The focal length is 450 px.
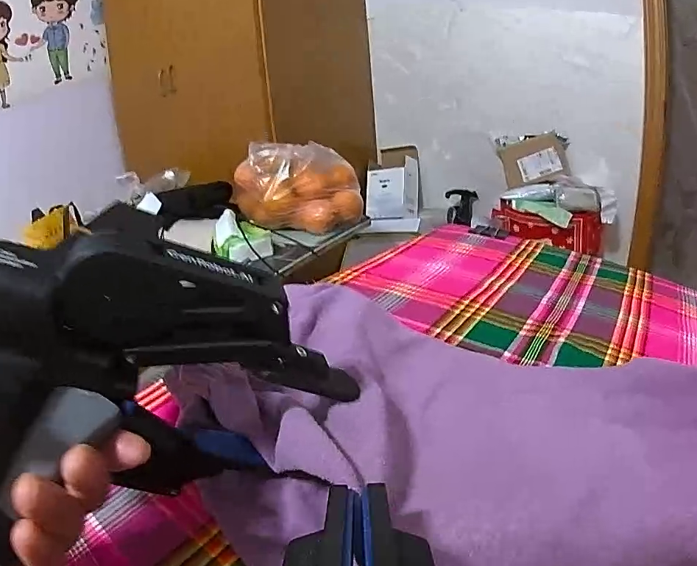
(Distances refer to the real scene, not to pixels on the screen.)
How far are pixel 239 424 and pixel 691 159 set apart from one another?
5.615ft

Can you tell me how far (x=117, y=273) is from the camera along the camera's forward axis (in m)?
0.129

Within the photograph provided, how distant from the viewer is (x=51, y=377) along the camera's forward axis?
4.95 inches

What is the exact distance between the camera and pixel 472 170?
1.487 meters

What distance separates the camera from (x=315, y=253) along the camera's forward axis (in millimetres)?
915

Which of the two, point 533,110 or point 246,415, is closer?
point 246,415

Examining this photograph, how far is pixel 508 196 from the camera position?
49.11 inches

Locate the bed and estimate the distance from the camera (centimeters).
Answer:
(584, 304), 38.0 centimeters

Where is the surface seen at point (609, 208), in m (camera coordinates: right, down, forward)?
(0.740, -0.250, 1.137)

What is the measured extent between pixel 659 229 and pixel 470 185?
0.739 meters

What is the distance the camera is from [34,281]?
0.117m

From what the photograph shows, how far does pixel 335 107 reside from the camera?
4.609 ft

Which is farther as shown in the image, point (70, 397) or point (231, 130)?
point (231, 130)

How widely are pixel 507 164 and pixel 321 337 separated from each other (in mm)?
1177

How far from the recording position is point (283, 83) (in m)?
1.192

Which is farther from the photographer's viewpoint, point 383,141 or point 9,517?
point 383,141

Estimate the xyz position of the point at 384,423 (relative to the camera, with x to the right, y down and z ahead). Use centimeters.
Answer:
(1.8, 7.0, 21.6)

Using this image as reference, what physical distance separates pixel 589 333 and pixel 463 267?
0.165m
